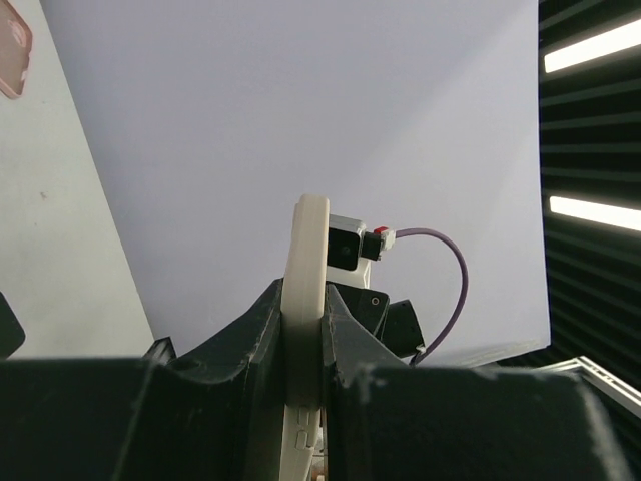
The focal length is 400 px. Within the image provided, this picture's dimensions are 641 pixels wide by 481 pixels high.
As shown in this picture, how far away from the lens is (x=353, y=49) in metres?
0.775

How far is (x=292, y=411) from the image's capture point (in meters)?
0.119

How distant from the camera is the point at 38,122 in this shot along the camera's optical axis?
576 mm

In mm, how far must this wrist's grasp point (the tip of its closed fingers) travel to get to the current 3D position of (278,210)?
693

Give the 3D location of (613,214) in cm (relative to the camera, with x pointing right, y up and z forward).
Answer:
(167.2, 17.0, 220.4)

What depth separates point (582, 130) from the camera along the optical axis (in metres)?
2.269

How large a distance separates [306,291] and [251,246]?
0.739 m

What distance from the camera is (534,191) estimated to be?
91.2cm

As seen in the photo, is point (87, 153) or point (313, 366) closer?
point (313, 366)

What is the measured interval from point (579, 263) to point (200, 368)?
310.0cm

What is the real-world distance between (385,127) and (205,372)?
0.819 m

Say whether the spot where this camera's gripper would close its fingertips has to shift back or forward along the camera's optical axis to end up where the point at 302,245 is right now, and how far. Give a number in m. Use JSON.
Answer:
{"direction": "back", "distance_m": 0.023}

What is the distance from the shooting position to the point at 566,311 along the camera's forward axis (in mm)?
2868

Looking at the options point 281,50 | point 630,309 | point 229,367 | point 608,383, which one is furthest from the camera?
point 630,309

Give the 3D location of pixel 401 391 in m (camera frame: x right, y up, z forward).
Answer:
(0.007, -0.012, 0.032)

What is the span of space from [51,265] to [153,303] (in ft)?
1.056

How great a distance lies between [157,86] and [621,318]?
111.33 inches

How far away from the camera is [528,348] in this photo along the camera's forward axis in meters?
1.026

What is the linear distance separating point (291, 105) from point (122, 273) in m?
0.457

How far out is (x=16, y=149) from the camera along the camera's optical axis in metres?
0.516

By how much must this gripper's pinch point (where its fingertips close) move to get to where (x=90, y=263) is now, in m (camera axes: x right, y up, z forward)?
(-0.361, -0.012, 0.479)

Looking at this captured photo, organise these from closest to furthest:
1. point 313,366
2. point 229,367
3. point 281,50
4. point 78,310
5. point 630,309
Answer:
1. point 229,367
2. point 313,366
3. point 78,310
4. point 281,50
5. point 630,309

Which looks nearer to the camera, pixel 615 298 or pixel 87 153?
pixel 87 153

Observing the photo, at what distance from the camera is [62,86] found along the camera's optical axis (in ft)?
2.186

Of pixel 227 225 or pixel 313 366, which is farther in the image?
pixel 227 225

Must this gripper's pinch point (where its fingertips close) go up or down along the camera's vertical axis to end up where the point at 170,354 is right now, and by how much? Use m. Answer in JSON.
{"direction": "down", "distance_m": 0.219}

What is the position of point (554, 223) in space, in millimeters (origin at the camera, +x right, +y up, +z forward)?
(1698, 151, 2809)
